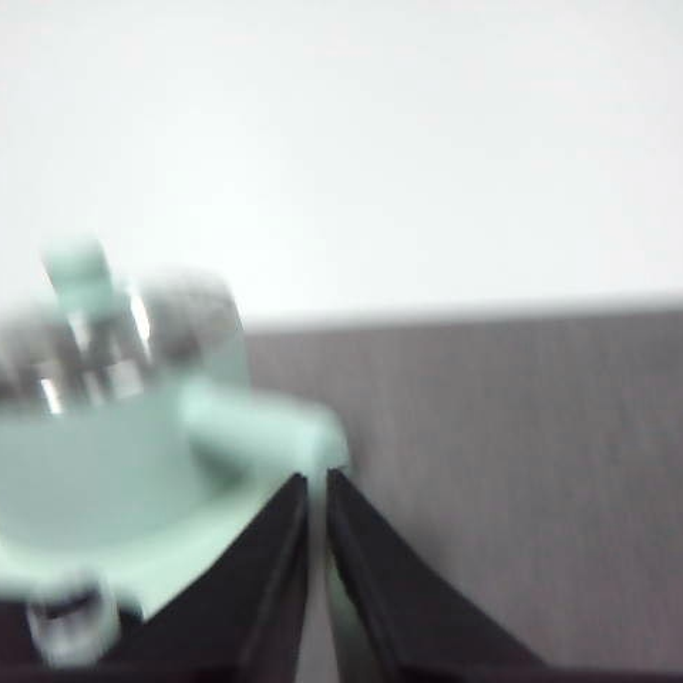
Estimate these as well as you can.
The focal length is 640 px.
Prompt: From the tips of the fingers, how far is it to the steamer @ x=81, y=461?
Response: About 21.1 centimetres.

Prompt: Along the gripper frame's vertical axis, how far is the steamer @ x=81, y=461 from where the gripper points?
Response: Down 9.0 centimetres.

